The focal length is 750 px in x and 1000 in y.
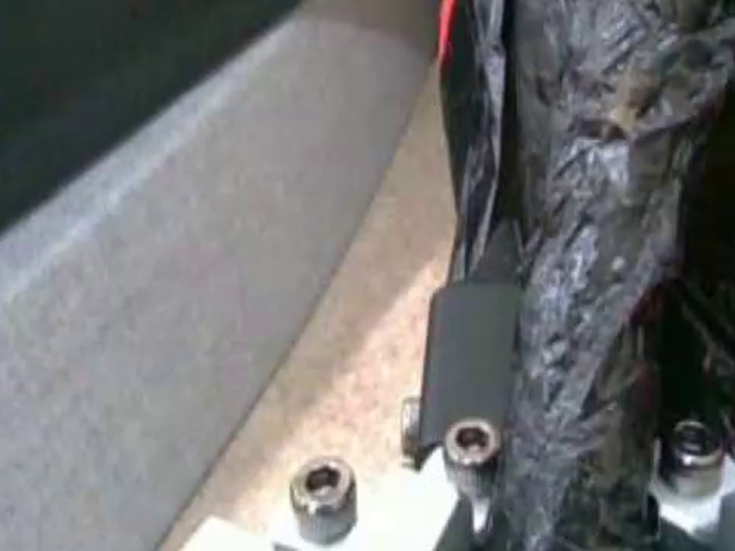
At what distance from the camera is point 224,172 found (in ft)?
1.684

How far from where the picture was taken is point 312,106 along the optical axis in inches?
23.26

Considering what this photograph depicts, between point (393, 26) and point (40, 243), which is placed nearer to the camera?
point (40, 243)

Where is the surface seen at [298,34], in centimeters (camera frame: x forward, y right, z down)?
(56.1, -4.9, -13.3)

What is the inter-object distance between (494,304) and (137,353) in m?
0.387

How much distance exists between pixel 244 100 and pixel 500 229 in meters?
0.415

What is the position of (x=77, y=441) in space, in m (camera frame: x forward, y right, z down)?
(0.443, -0.159, 0.069)

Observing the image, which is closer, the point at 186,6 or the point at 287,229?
the point at 186,6

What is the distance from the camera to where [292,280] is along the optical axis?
58.8 cm

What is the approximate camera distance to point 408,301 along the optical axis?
1.984 ft

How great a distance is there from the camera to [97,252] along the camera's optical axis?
441 millimetres

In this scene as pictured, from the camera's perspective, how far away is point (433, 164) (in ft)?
2.372

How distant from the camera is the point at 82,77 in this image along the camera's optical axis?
16.68 inches

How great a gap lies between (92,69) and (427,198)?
33.5cm

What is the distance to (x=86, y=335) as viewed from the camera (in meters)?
0.442

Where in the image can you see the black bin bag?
(608, 160)

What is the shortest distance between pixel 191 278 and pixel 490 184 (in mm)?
393
